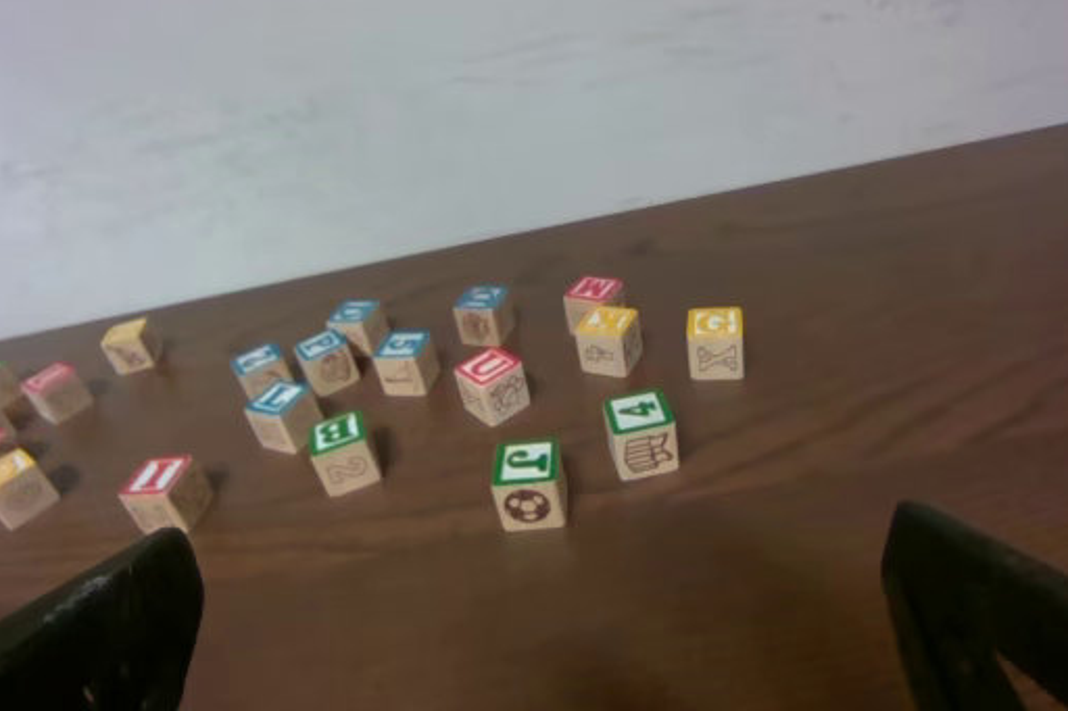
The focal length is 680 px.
> If the image were mistakenly rotated 180 degrees, which side of centre would the blue-lettered cube at (324,353) land on, right or left?
right
> Which word wrongly describes where the blue-lettered cube at (324,353) is relative to the yellow-faced cube at (610,326), left or right?
right
